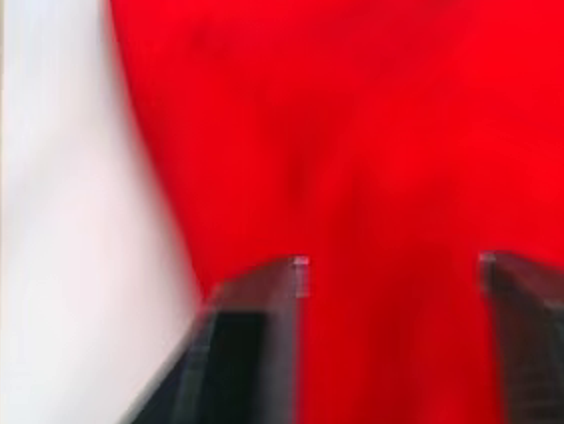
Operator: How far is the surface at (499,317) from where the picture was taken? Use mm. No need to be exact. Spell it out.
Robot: Ninety-two millimetres.
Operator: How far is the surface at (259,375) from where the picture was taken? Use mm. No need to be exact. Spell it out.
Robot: Sixty-nine millimetres.
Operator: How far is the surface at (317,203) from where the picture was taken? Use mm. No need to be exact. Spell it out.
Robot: One hundred sixty-one millimetres.
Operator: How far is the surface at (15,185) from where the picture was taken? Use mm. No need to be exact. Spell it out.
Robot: One hundred seventy-two millimetres.
